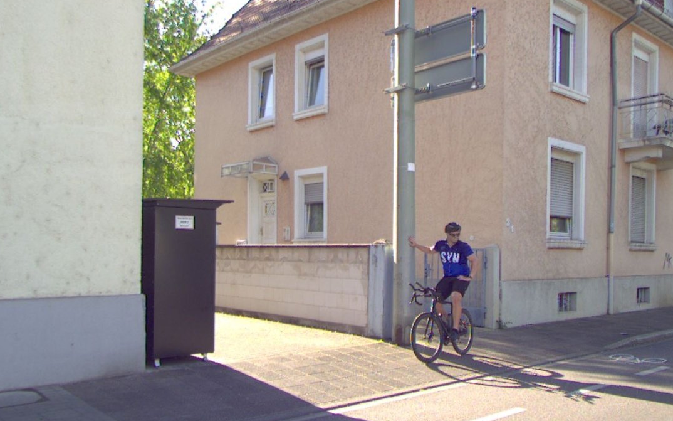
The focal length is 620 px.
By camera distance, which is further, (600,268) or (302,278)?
(600,268)

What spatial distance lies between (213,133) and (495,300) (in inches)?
450

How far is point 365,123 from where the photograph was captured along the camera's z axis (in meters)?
15.2

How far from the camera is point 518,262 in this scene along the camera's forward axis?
12.7 metres

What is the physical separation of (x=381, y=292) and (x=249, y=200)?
30.8 ft

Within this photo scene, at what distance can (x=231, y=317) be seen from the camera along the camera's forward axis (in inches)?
471

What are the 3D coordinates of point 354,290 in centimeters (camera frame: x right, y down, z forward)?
(28, 129, 1040)

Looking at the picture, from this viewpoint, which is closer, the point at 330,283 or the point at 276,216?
the point at 330,283

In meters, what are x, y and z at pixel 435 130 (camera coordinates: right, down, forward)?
(2.11, -1.65, 13.69)

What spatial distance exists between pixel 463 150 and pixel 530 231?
2098mm

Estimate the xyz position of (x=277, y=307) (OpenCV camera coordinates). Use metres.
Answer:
(-1.14, 1.80, 11.85)

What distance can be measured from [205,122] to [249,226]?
13.7ft

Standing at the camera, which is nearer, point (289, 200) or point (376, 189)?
point (376, 189)

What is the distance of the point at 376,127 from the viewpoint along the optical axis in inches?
586

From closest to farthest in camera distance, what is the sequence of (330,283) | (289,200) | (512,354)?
1. (512,354)
2. (330,283)
3. (289,200)

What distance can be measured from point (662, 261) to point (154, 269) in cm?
1528

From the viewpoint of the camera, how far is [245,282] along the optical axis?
12654 mm

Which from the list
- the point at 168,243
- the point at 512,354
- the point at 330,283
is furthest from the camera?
the point at 330,283

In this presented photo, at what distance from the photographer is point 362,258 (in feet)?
33.7

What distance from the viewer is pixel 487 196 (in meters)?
12.7

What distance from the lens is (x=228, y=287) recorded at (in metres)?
13.1

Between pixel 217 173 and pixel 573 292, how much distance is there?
11088 millimetres

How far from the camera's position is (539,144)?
1332cm
